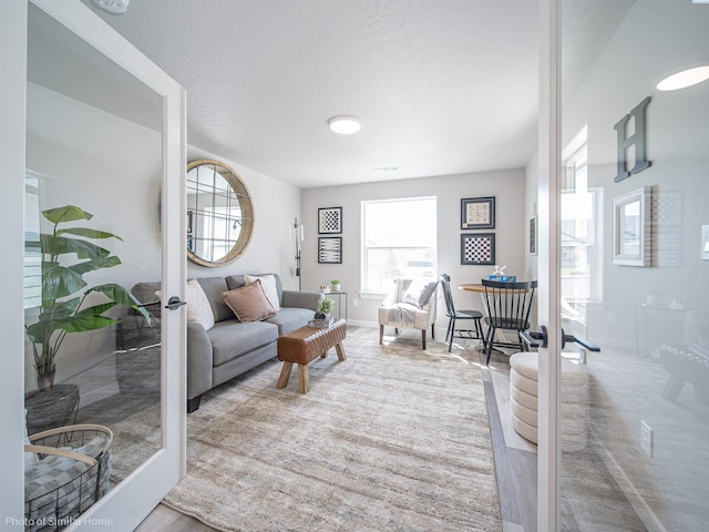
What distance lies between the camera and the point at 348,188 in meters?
5.00

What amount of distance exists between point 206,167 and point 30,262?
108 inches

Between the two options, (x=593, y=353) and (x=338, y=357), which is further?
(x=338, y=357)

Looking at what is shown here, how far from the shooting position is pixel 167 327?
1413 millimetres

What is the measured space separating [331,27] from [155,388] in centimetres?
212

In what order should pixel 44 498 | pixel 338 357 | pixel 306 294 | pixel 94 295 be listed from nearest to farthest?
1. pixel 44 498
2. pixel 94 295
3. pixel 338 357
4. pixel 306 294

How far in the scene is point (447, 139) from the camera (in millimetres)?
3037

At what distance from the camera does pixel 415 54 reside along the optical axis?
5.71 ft

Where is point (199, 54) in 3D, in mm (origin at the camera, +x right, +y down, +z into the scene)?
(-959, -1309, 1755)

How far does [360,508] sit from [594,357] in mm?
1204

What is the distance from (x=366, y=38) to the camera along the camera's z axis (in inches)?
63.4

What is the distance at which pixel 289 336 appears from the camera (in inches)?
101

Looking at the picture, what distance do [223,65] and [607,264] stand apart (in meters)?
2.33

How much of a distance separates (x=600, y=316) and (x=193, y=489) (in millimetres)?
1975

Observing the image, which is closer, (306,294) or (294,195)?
(306,294)

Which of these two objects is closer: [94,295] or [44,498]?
[44,498]

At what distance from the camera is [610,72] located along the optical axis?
102cm

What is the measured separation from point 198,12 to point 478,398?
10.4 feet

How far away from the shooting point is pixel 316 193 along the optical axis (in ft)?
17.2

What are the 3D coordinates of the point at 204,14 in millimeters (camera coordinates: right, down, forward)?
(-775, -1296, 1461)

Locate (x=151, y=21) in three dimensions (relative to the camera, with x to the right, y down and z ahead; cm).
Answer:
(-108, -130, 151)

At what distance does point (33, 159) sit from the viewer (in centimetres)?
98

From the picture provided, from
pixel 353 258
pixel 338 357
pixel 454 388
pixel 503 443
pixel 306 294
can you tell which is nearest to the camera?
pixel 503 443
